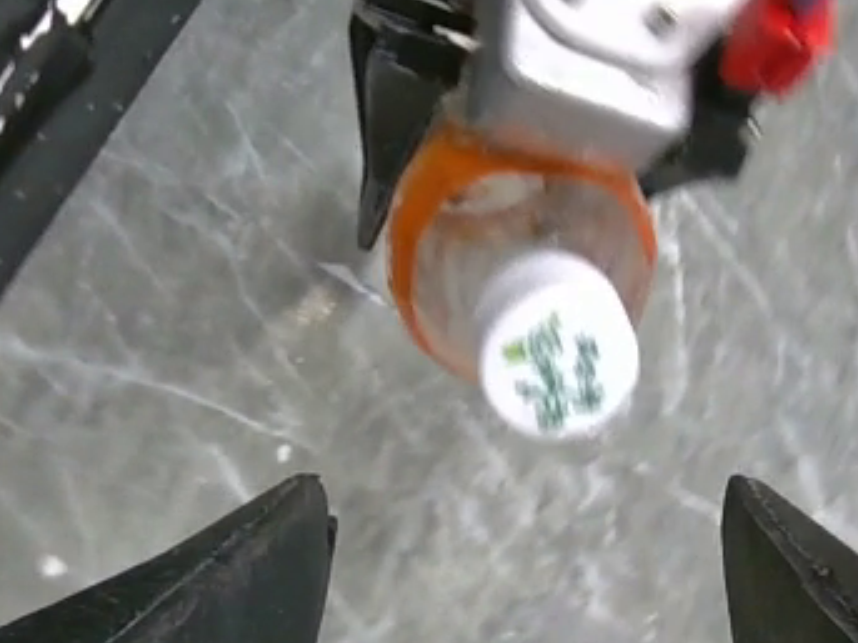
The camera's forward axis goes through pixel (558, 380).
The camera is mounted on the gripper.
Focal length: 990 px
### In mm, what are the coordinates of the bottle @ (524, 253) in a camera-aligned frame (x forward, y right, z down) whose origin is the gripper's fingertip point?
(45, -1, -43)

